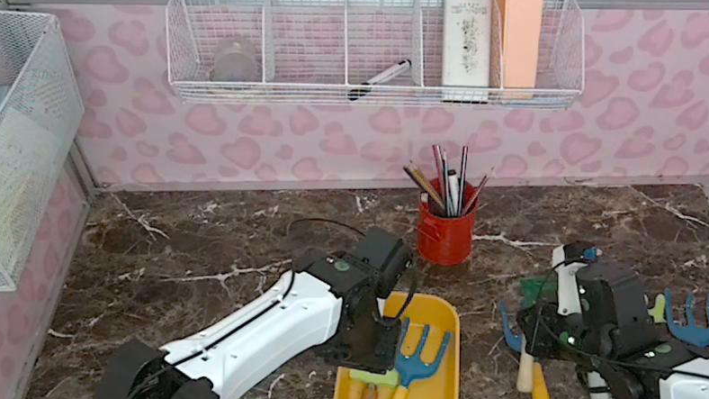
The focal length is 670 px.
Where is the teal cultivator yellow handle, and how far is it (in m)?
(692, 331), 1.037 m
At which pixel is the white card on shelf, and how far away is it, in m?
(468, 20), 0.937 m
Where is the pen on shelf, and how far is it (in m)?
(402, 67), 1.007 m
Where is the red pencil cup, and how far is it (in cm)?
(444, 226), 107.1 cm
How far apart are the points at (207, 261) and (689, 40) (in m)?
0.855
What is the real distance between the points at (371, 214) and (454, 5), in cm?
39.9
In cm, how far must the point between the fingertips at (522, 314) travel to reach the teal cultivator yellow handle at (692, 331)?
31.7
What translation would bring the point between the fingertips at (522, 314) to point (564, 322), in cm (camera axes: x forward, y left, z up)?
-11.1, -2.6, 0.2
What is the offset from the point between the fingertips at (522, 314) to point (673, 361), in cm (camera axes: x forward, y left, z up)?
-26.6, -8.8, -1.6
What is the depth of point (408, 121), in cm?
117.5
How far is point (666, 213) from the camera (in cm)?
118.9
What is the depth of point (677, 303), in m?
1.067
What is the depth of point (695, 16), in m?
1.026
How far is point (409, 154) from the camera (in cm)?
123.4
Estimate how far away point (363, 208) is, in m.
1.209
